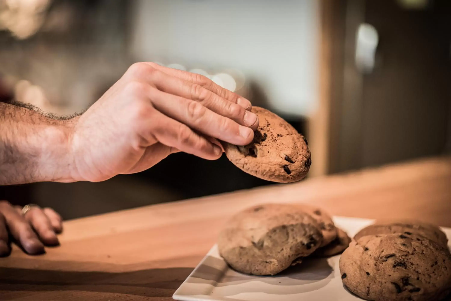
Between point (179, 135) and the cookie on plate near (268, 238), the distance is 5 inches.
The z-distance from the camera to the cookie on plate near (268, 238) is 19 inches.
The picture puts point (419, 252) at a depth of 18 inches.
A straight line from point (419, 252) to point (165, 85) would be 10 inches long.
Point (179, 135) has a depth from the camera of 17 inches.
